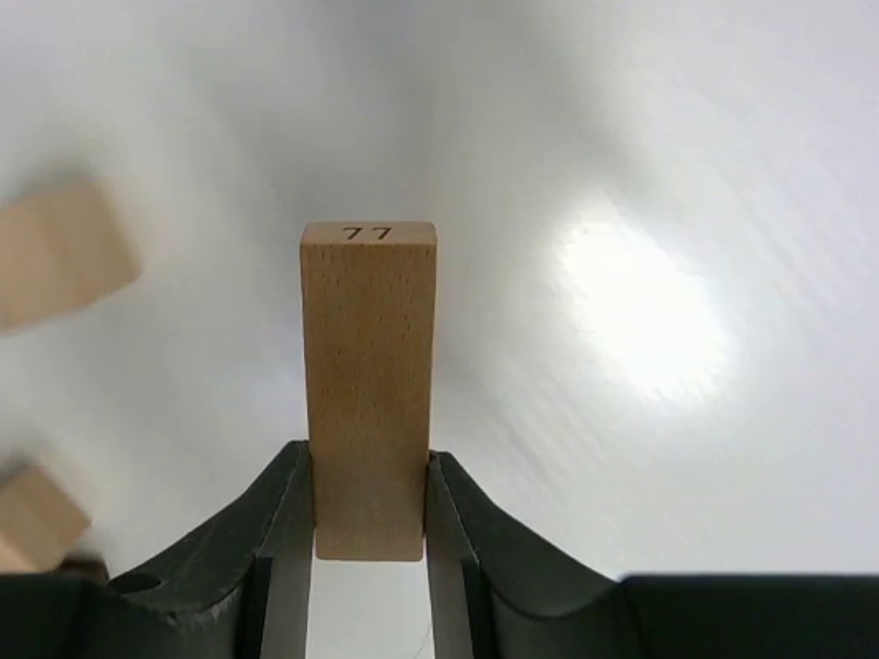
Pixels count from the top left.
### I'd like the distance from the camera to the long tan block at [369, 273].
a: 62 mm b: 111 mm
b

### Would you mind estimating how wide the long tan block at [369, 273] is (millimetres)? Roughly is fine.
23 mm

